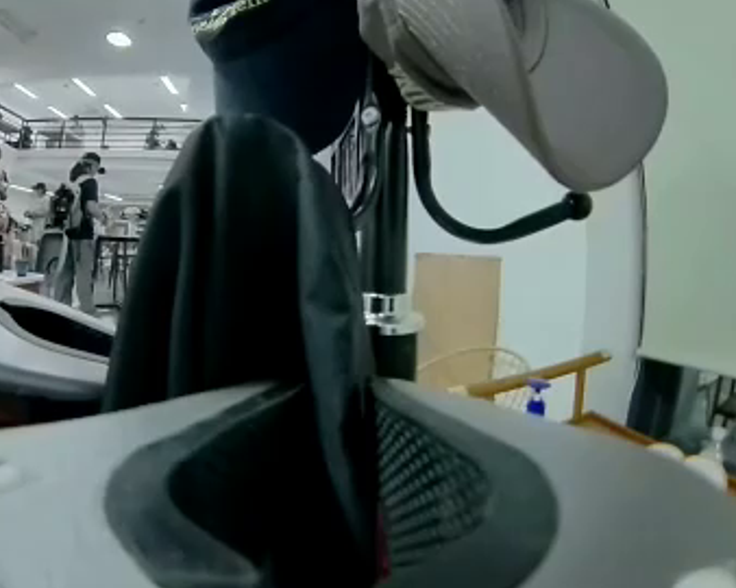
Give the depth of the dark fabric at (255, 292) relative to the camera. Answer in cm.
10.2 cm
